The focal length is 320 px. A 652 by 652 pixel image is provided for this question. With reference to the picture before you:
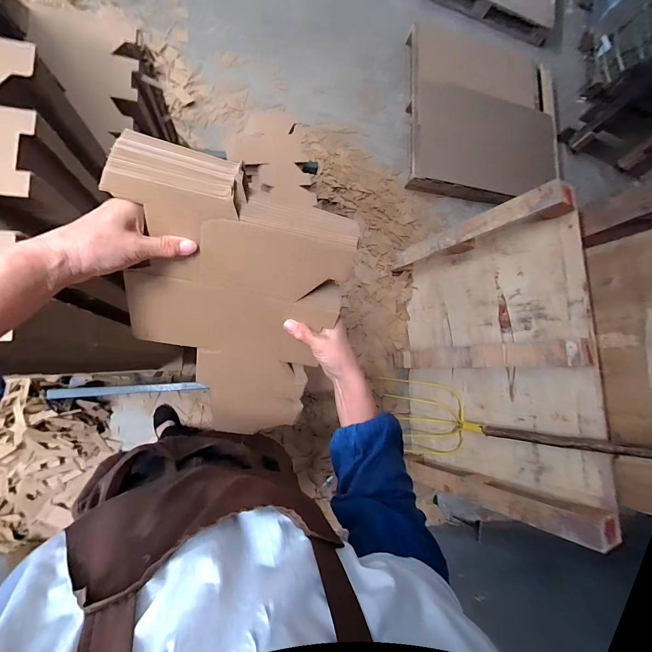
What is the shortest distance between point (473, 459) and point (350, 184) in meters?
1.418

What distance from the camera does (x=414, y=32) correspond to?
177.5 centimetres

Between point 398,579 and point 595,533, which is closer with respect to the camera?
point 398,579

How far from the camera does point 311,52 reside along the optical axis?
70.78 inches

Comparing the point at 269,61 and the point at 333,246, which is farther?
the point at 269,61

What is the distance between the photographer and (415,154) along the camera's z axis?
1672 mm

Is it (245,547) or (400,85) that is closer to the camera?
(245,547)

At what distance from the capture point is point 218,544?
242 millimetres

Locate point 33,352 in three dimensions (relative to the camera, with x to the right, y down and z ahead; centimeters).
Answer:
(-44.3, 3.9, 47.7)

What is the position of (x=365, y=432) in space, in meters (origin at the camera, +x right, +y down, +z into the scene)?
(0.053, 0.145, 0.428)

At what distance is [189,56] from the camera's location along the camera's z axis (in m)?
1.569

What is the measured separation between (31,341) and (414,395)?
1527 millimetres

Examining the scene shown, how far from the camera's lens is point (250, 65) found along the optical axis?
63.98 inches

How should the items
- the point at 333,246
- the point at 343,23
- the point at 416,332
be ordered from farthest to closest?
the point at 343,23, the point at 416,332, the point at 333,246

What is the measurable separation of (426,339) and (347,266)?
4.339 feet

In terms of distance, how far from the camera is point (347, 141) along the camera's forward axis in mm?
1758

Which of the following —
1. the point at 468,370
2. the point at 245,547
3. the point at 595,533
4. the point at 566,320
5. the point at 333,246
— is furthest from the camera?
the point at 468,370

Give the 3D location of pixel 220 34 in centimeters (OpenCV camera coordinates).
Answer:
(-53.9, -149.0, 161.0)

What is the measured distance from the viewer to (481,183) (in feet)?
5.578

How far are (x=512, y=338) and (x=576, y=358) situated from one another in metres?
0.285

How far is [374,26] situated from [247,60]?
2.629 feet

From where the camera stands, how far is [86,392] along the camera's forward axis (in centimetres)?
113.1

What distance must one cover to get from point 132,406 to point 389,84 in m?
2.108
